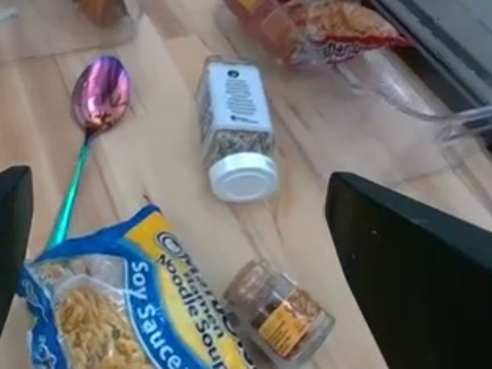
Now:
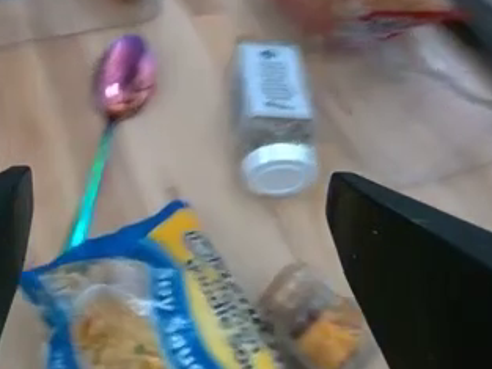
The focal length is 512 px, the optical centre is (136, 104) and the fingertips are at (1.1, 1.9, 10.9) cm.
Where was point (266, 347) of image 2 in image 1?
[229, 333]
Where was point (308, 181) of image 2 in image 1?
[270, 188]
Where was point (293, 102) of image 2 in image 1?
[256, 117]
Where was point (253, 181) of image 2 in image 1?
[220, 187]
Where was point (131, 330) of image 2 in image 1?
[108, 316]
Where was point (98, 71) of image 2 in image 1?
[77, 88]
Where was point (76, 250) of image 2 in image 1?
[58, 248]
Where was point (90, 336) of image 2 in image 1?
[71, 322]
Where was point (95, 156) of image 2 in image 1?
[75, 165]
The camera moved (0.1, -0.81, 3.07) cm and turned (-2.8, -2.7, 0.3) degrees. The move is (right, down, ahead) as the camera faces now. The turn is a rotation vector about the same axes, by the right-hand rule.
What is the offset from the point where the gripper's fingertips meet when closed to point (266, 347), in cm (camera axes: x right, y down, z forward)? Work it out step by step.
Same point in image 1: (229, 333)
Lens distortion: small
Without the rotation = (229, 333) rotated by (2.8, 2.7, -0.3) degrees = (253, 305)
Disparity in y = 305 − 347 = -42 px
Pixels from centre = 305 − 104 = 201 px
Depth = (focal length × move down − pixels from centre × move ahead) ÷ disparity = (512 × (-0.81) − 201 × 3.07) ÷ (-42) = (-414.72 − 617.07) ÷ (-42) = -1031.79 ÷ (-42) = 24.6 cm
Right of the camera ≈ 6.3 cm
Down from the camera ≈ 11.8 cm
Offset = (right, down, depth) − fingertips = (6.3, 11.8, 24.6) − (1.1, 1.9, 10.9) = (5.2, 9.9, 13.7) cm
If I closed now, would that point be between the fingertips? no
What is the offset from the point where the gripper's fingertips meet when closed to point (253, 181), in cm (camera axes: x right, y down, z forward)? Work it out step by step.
Same point in image 1: (220, 187)
Lens distortion: small
Without the rotation = (220, 187) rotated by (2.8, 2.7, -0.3) degrees = (245, 162)
Disparity in y = 162 − 181 = -19 px
Pixels from centre = 162 − 104 = 58 px
Depth = (focal length × move down − pixels from centre × move ahead) ÷ disparity = (512 × (-0.81) − 58 × 3.07) ÷ (-19) = (-414.72 − 178.06) ÷ (-19) = -592.78 ÷ (-19) = 31.2 cm
Right of the camera = (x − centre x) × depth ÷ focal length = (253 − 136) × 31.2 ÷ 512 = 7.1 cm
Down from the camera = (y − centre y) × depth ÷ focal length = (181 − 104) × 31.2 ÷ 512 = 4.7 cm
Offset = (right, down, depth) − fingertips = (7.1, 4.7, 31.2) − (1.1, 1.9, 10.9) = (6.0, 2.8, 20.3) cm
If I closed now, would that point be between the fingertips? no
